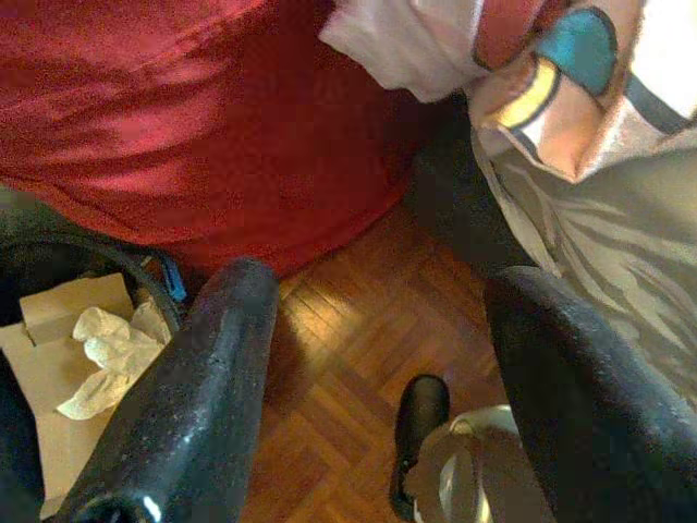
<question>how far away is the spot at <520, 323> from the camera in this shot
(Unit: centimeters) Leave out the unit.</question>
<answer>8.5</answer>
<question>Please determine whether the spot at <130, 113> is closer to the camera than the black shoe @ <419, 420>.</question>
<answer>yes</answer>
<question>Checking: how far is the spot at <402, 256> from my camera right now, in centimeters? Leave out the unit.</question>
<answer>66.2</answer>
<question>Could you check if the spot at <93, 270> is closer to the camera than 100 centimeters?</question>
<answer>yes</answer>
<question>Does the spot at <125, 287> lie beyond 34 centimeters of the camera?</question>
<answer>yes</answer>
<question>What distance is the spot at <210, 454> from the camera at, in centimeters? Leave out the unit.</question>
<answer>5.8</answer>
